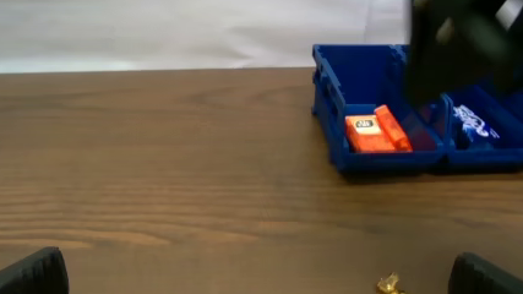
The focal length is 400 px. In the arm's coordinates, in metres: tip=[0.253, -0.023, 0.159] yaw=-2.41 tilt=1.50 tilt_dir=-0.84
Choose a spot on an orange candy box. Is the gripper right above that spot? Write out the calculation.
Orange candy box: pixel (375, 129)
Spot straight below the gripper: below the image
Gap right in the image ≈ 0.112 m
Gap up in the image ≈ 0.289 m
Image right, in the arm's axes = (cos(yaw), sin(yaw)) = (cos(-2.41), sin(-2.41)) = (-0.744, -0.668)
Image up, in the arm's axes = (-sin(yaw), cos(yaw)) = (0.668, -0.744)
Move = gap right * image right + gap up * image up = 0.112 * (-0.744, -0.668) + 0.289 * (0.668, -0.744) = (0.110, -0.290) m
Goal = tip + move = (0.253, -0.023) + (0.110, -0.290) = (0.363, -0.313) m
Length of the move = sqrt(0.110^2 + (-0.290)^2) = 0.310 m
Lined up (within 0.02 m)? 0.310 >= 0.02, so no
